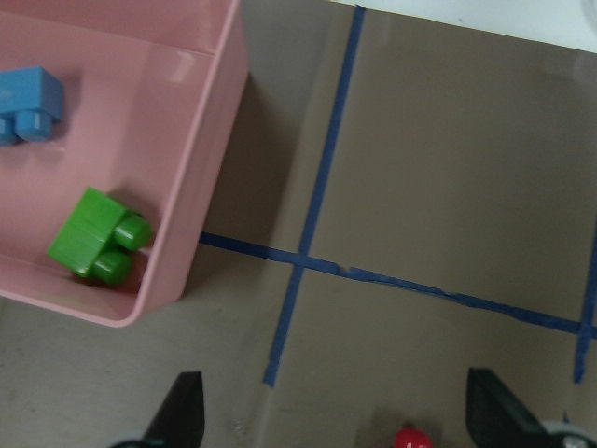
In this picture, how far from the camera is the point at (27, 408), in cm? Around 36.0 cm.
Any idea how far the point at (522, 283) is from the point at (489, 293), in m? That's roughly 0.028 m.
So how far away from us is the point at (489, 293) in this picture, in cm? Close to 35.3 cm.
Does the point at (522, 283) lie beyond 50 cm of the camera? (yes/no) No.
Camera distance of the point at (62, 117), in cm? It's roughly 39.0 cm from the lens.
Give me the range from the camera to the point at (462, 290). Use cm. Estimated at 35.4 cm.
